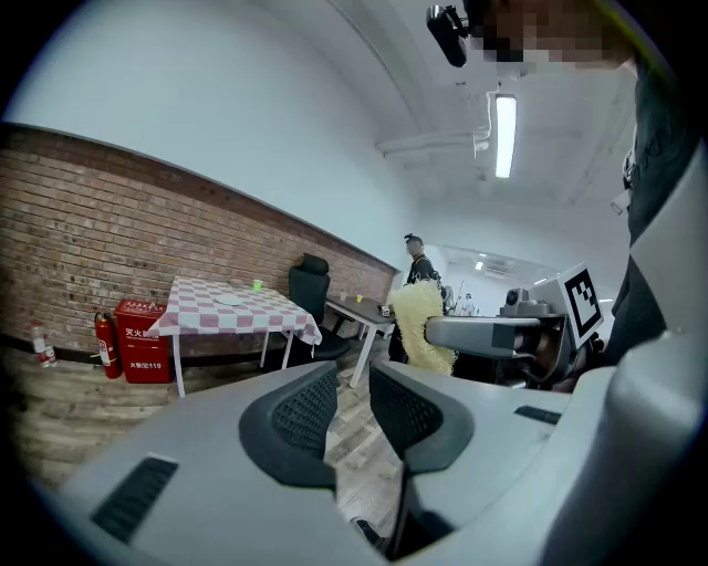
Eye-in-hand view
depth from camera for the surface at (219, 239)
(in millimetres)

1048 millimetres

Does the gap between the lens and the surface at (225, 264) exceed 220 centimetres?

Nope

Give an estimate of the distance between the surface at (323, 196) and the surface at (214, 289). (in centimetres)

124.1 centimetres

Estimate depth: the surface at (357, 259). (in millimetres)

2425 millimetres

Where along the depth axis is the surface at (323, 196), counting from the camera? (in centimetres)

152.0 centimetres

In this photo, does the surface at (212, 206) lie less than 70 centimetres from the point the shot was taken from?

Nope

